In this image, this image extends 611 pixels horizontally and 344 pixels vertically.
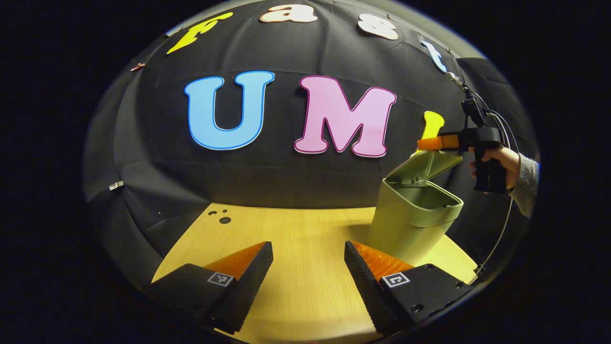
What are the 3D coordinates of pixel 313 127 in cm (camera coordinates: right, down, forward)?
(2.1, -18.2, 48.2)

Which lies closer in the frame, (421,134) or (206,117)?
(206,117)

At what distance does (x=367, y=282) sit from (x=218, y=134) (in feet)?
1.804

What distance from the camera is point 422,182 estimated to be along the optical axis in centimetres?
40.8

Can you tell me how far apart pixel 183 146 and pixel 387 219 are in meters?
0.734

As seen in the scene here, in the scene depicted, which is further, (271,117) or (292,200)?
(292,200)

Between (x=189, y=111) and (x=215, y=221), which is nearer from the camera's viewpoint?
(x=189, y=111)

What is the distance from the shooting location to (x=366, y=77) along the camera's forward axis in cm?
41.1

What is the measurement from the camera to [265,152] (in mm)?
501

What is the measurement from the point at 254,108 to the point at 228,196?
1.362ft

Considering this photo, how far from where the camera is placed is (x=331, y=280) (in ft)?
1.094

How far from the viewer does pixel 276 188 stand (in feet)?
1.925

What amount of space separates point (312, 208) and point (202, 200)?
0.519 meters

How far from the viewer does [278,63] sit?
0.355 meters

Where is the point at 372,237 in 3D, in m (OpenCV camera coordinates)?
(0.216, 0.230, 0.441)

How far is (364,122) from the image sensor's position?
0.491 m

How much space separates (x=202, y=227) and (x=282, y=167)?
0.427 metres

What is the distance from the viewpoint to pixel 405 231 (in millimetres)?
280

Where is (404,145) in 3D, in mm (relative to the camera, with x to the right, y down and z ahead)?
(401, -145, 528)

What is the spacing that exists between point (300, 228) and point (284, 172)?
249 millimetres

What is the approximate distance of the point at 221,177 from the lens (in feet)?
1.731
